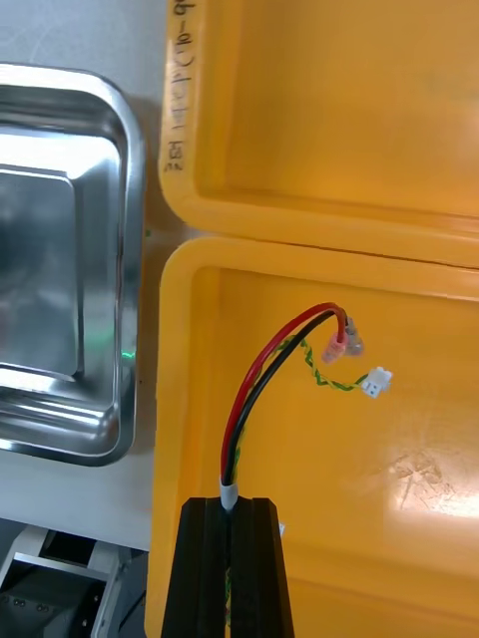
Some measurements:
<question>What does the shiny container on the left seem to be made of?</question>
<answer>Polished metal, probably stainless steel</answer>
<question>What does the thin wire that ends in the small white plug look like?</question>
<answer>It is a twisted pair of green and yellow strands.</answer>
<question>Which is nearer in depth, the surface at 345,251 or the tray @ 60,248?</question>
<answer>the surface at 345,251</answer>
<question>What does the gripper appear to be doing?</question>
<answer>Holding a wire harness over a bin</answer>
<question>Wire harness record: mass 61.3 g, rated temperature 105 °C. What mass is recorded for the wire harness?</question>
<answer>The recorded mass of the wire harness is 61.3 g.</answer>
